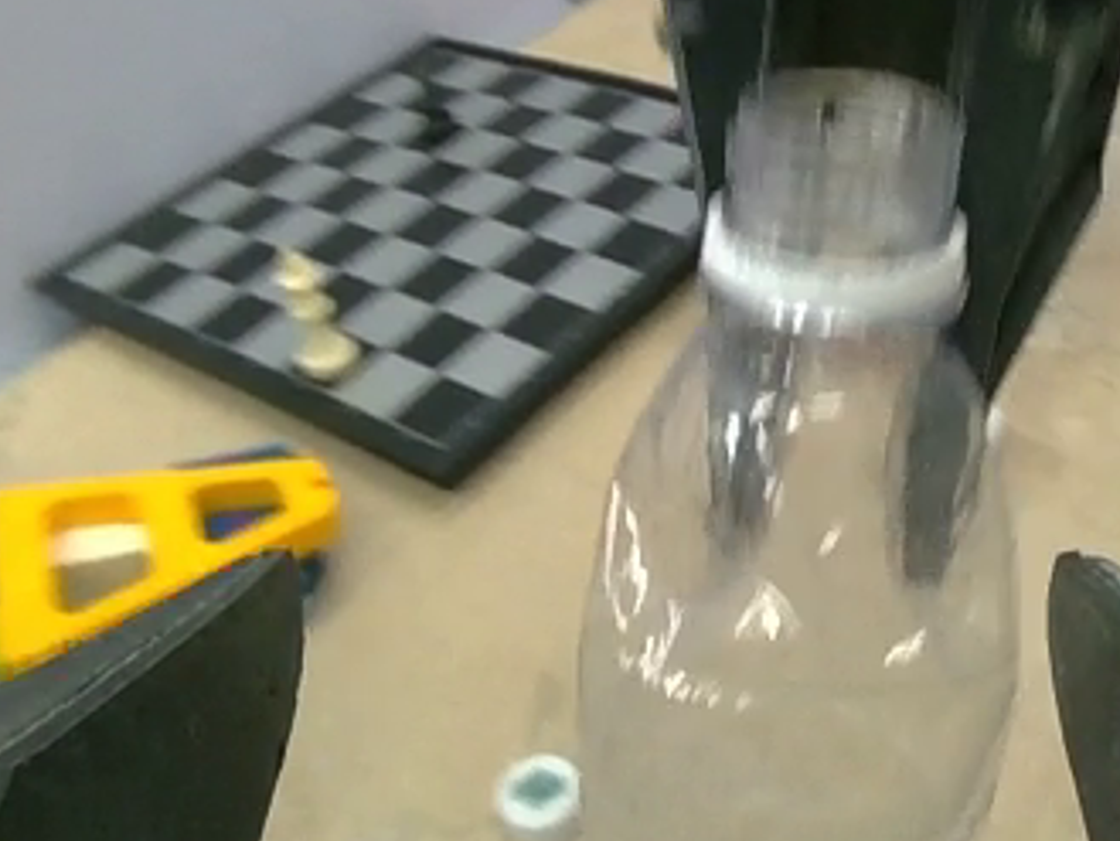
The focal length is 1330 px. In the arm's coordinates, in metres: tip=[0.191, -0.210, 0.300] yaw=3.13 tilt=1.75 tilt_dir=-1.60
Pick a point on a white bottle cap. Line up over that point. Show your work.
White bottle cap: pixel (536, 795)
Going straight down, the gripper lands at: (684, 657)
Gap right in the image: about -0.090 m
Gap up in the image: about 0.168 m (measured parallel to the ground, though from here the point appears below the landing spot)
Image right, in the arm's axes = (cos(yaw), sin(yaw)) = (cos(3.13), sin(3.13)) = (-1.000, 0.012)
Image up, in the arm's axes = (-sin(yaw), cos(yaw)) = (-0.012, -1.000)
Move = gap right * image right + gap up * image up = -0.090 * (-1.000, 0.012) + 0.168 * (-0.012, -1.000) = (0.088, -0.169) m
Goal = tip + move = (0.191, -0.210) + (0.088, -0.169) = (0.279, -0.379) m
Distance to move = sqrt(0.088^2 + (-0.169)^2) = 0.191 m
Lined up before the move (within 0.02 m)? 0.191 >= 0.02, so no
